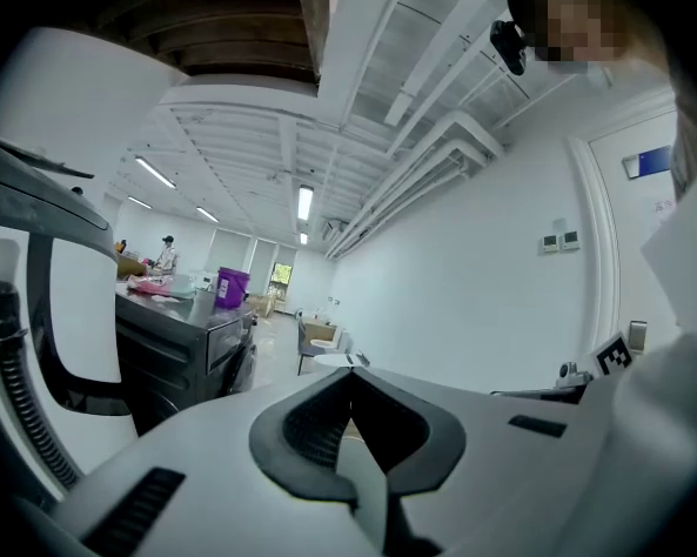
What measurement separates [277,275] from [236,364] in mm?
4252

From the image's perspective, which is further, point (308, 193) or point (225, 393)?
point (308, 193)

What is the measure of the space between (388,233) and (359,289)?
3.828 ft

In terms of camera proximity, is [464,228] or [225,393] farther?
[464,228]

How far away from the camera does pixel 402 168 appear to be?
4.631ft

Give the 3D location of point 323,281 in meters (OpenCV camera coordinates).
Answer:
(-0.670, 0.080, 4.781)

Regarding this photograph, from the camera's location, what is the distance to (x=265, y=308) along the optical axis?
15.139ft

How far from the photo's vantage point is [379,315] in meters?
2.266

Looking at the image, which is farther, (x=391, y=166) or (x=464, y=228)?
(x=391, y=166)

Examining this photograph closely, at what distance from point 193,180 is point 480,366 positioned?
5185 millimetres

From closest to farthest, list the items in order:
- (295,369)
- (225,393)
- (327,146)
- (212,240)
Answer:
(225,393) → (327,146) → (295,369) → (212,240)

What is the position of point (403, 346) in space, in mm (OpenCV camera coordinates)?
(539, 659, 1630)

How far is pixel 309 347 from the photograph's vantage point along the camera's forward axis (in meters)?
2.537

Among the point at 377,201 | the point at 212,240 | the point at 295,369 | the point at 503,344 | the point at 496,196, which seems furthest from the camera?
the point at 212,240

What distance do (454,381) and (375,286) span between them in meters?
1.749

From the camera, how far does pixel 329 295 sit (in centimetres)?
481.6

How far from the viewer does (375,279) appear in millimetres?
2679

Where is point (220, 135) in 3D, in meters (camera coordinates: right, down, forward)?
(-1.660, -1.871, 1.643)

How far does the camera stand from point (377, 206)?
7.547ft

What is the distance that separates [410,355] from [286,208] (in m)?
3.794

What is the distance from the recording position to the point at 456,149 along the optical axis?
1131 millimetres

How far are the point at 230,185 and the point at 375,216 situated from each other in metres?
2.988

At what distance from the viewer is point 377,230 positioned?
3.049 metres
